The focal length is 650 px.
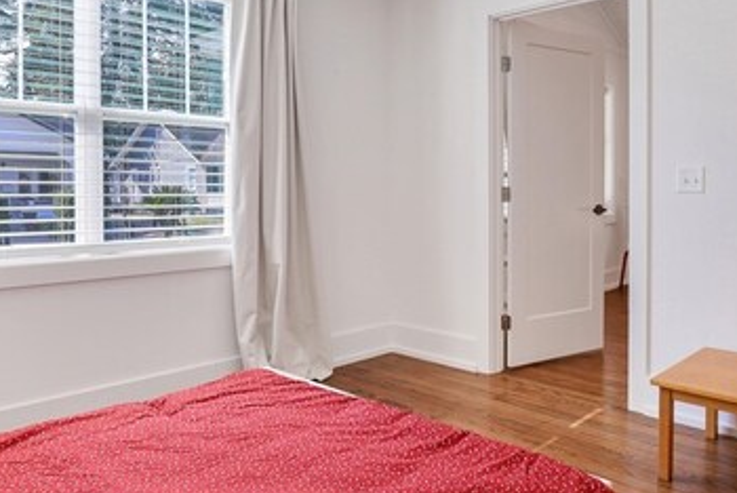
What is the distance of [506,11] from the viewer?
12.1ft

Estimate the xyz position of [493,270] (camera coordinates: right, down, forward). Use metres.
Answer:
(0.77, 0.14, 3.97)

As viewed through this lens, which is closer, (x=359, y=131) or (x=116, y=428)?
(x=116, y=428)

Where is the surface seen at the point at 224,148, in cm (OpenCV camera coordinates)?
(-81, -56, 366)

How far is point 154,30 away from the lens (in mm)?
3338

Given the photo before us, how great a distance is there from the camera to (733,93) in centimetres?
282

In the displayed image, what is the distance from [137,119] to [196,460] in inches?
84.4

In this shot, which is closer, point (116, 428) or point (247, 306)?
point (116, 428)

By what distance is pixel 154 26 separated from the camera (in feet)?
10.9

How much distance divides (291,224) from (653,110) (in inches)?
80.9

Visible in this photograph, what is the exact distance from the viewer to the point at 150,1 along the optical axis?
10.9ft

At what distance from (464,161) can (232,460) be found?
9.07ft

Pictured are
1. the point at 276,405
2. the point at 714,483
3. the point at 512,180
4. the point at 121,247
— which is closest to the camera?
the point at 276,405

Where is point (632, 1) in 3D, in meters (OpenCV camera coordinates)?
(1.33, -1.24, 3.11)

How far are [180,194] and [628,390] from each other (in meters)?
2.60

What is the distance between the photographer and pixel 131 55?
3.26 meters

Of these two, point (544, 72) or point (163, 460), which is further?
point (544, 72)

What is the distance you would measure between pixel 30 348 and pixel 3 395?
0.21 metres

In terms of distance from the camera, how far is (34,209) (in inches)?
119

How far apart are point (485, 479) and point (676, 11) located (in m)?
2.51

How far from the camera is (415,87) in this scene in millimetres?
4253

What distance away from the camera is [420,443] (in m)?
1.73

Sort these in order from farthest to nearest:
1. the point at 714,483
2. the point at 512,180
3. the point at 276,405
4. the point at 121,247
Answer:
the point at 512,180 > the point at 121,247 > the point at 714,483 > the point at 276,405
